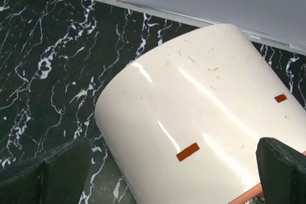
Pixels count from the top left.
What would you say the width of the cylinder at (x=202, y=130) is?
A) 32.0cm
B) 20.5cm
B)

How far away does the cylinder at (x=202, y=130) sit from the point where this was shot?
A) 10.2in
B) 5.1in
A)

